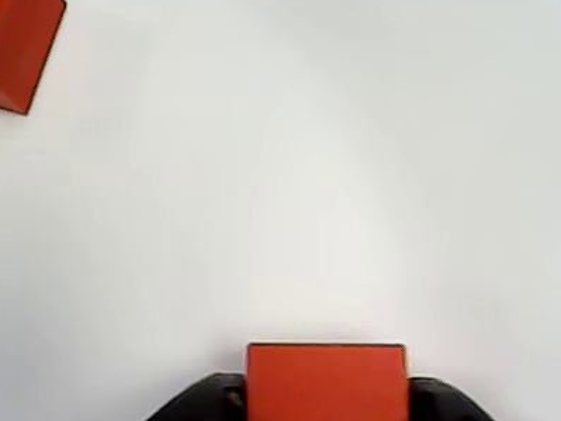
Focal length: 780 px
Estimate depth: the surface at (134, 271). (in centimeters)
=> about 11.5 cm
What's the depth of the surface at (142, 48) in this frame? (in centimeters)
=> about 12.5 cm
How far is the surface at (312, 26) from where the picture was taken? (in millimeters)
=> about 123 mm
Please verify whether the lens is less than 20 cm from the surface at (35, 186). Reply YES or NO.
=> YES
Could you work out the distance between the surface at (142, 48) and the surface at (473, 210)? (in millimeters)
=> about 60 mm
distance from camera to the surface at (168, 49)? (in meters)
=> about 0.125 m
